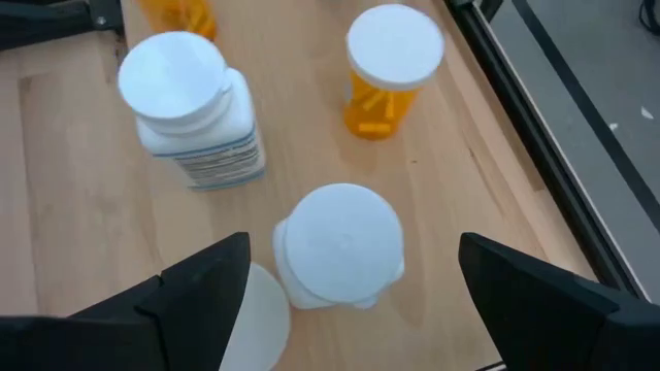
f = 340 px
how far is the white bottle at 340,247 away from the gripper tips
I need it in m.
Answer:
0.006
